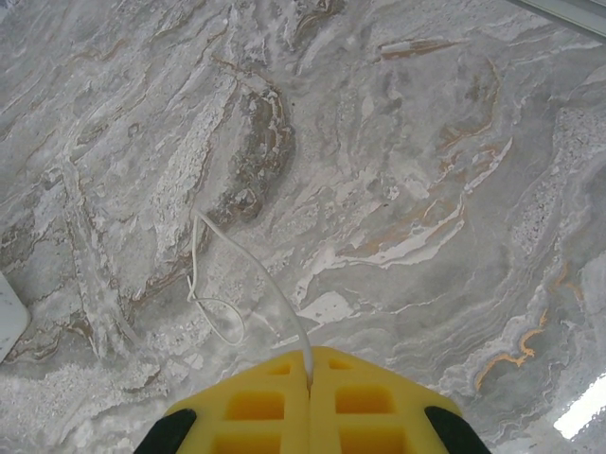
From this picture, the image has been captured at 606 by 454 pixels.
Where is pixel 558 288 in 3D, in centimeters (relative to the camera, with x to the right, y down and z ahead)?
(14.1, 3.4, 20.3)

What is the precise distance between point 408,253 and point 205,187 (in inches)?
6.40

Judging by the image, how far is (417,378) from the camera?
0.725 ft

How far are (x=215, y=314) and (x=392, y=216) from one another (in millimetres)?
147

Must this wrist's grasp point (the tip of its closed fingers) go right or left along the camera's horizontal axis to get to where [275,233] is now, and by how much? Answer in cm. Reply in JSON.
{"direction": "left", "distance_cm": 2.2}

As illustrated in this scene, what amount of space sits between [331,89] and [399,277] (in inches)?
5.57

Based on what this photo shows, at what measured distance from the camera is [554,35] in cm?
22.1

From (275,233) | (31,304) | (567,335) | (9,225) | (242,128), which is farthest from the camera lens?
(9,225)

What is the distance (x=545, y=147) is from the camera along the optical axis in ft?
0.702

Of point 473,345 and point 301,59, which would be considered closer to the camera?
point 473,345

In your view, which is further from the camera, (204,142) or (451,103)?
(204,142)

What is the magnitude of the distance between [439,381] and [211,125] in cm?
24.7

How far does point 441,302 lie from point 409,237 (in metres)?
0.043

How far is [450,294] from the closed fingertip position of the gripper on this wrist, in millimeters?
154

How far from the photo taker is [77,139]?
35.2 cm

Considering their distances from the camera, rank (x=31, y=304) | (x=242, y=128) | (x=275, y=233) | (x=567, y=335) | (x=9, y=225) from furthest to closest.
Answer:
1. (x=9, y=225)
2. (x=31, y=304)
3. (x=242, y=128)
4. (x=275, y=233)
5. (x=567, y=335)

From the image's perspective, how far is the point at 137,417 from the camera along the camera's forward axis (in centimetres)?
28.5

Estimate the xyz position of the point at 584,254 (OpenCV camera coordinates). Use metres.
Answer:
(0.154, 0.015, 0.200)

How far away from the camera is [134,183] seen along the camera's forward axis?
31.9 cm

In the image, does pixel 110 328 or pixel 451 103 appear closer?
pixel 451 103

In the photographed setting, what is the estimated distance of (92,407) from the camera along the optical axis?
0.989 feet

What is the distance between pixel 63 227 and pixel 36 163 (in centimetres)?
8.3

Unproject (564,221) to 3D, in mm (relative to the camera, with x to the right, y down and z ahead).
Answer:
(146, -3, 206)

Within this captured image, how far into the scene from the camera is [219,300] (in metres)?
0.273

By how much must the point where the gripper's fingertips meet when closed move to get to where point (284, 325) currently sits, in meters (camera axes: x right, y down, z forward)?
(-0.015, 0.032, 0.161)

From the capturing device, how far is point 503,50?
22.9cm

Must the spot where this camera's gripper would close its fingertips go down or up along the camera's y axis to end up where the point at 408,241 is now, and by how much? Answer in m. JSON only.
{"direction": "up", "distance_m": 0.026}
